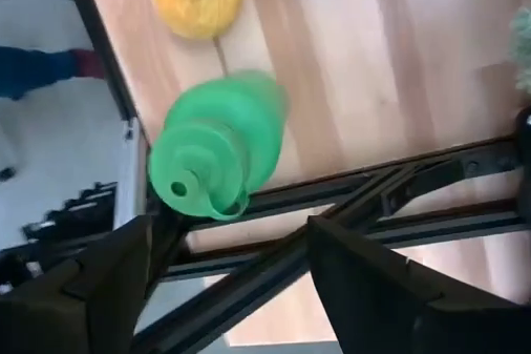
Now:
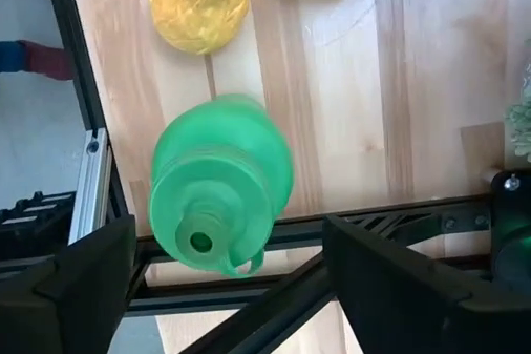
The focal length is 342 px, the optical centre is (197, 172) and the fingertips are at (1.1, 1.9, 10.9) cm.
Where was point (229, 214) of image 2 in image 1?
[207, 169]
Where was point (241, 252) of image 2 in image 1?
[223, 199]
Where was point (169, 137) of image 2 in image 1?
[172, 117]
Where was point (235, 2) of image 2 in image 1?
out of view
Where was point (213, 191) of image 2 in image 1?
[194, 153]
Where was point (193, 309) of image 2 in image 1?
[224, 270]
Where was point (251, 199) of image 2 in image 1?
[224, 156]
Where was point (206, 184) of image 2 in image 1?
[188, 148]
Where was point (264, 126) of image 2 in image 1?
[251, 97]
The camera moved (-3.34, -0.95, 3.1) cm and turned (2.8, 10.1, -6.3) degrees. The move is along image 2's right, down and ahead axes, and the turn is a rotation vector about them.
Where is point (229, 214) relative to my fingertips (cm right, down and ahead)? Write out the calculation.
Match in image 1: (207, 169)
Lens distortion: small
With the camera's turn undone = (207, 169) rotated by (-2.8, -10.1, 6.3) degrees = (146, 184)
Shift in x = 146 - 229 = -83 px
Pixels from centre = 146 - 197 = -51 px
Depth = (focal length * move right - pixels from centre * move ahead) / shift = (342 * (-3.34) - (-51) * 3.1) / (-83) = (-1142.28 - (-158.1)) / (-83) = -984.18 / (-83) = 11.9 cm
Right of the camera = (x - centre x) * depth / focal length = (229 - 197) * 11.9 / 342 = 1.1 cm
Down from the camera = (y - centre y) * depth / focal length = (214 - 172) * 11.9 / 342 = 1.5 cm
Offset = (right, down, depth) - fingertips = (1.1, 1.5, 11.9) - (1.1, 1.9, 10.9) = (0.0, -0.4, 1.0) cm
Between the fingers? maybe
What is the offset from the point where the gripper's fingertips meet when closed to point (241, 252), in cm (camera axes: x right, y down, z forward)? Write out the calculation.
Match in image 1: (223, 199)
Lens distortion: small
With the camera's turn undone = (223, 199) rotated by (-2.8, -10.1, 6.3) degrees = (159, 215)
Shift in x = 159 - 241 = -82 px
Pixels from centre = 159 - 197 = -38 px
Depth = (focal length * move right - pixels from centre * move ahead) / shift = (342 * (-3.34) - (-38) * 3.1) / (-82) = (-1142.28 - (-117.8)) / (-82) = -1024.48 / (-82) = 12.5 cm
Right of the camera = (x - centre x) * depth / focal length = (241 - 197) * 12.5 / 342 = 1.6 cm
Down from the camera = (y - centre y) * depth / focal length = (252 - 172) * 12.5 / 342 = 2.9 cm
Offset = (right, down, depth) - fingertips = (1.6, 2.9, 12.5) - (1.1, 1.9, 10.9) = (0.5, 1.0, 1.6) cm
Between the fingers? maybe
